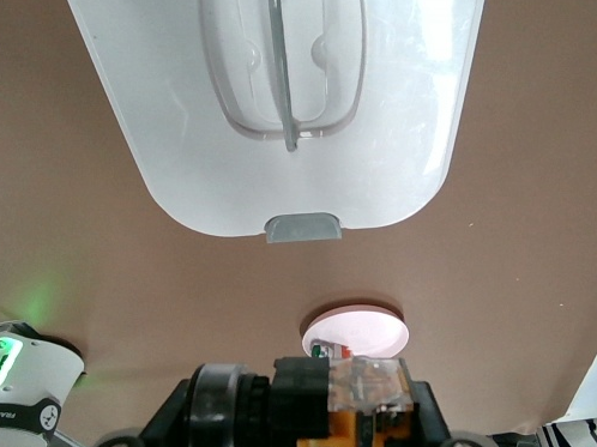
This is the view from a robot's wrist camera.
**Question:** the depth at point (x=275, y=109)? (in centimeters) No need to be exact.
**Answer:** roughly 32 cm

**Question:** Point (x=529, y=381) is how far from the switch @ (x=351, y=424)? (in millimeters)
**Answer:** roughly 1046 mm

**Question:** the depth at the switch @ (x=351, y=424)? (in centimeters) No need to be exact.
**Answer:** roughly 12 cm

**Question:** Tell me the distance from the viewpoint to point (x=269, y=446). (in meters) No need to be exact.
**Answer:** roughly 0.12 m

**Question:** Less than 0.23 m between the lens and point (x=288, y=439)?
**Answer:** yep

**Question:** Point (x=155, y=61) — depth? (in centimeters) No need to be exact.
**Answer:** roughly 30 cm

